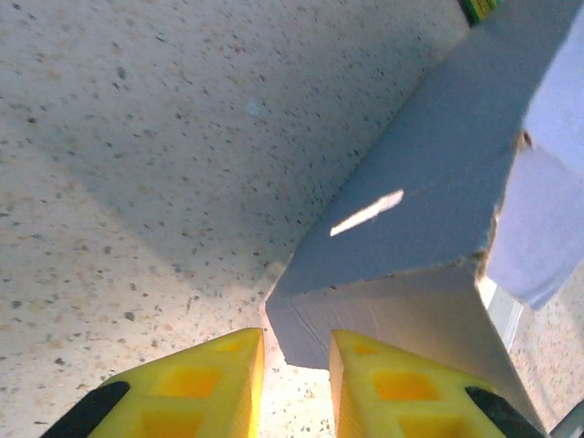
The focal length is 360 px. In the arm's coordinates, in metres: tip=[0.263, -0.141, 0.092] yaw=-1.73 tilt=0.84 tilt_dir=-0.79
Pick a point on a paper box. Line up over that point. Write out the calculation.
Paper box: at (411, 228)
Where the gripper would land: (199, 319)
Error right in the picture ≈ 0.024 m
Error up in the picture ≈ 0.032 m
Picture right, in the arm's axes = (cos(yaw), sin(yaw)) = (cos(-1.73), sin(-1.73)) = (-0.159, -0.987)
Picture up, in the arm's axes = (-sin(yaw), cos(yaw)) = (0.987, -0.159)
Move = error right * picture right + error up * picture up = 0.024 * (-0.159, -0.987) + 0.032 * (0.987, -0.159) = (0.028, -0.029) m
Goal = tip + move = (0.263, -0.141) + (0.028, -0.029) = (0.291, -0.170) m
Length of the move = sqrt(0.028^2 + (-0.029)^2) = 0.040 m
Lined up already (within 0.02 m)? 0.040 >= 0.02, so no
